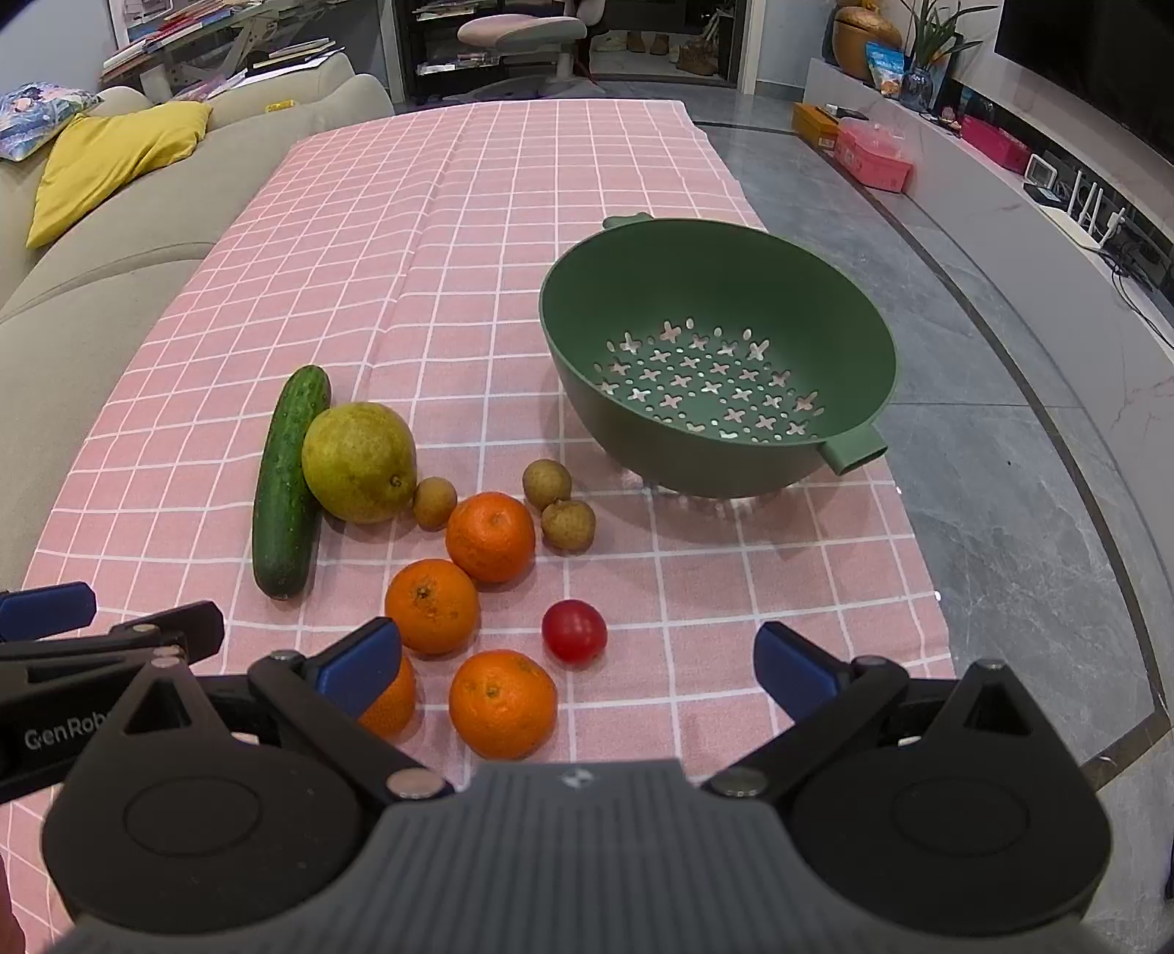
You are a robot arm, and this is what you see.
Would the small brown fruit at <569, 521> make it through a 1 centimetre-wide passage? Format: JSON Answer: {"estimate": false}
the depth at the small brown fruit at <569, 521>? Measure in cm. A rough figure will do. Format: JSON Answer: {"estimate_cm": 27}
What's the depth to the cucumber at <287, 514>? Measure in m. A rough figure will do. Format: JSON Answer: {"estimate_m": 0.26}
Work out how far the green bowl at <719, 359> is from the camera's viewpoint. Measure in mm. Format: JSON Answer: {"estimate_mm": 364}
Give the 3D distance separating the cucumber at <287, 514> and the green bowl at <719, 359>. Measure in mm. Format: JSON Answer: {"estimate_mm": 288}
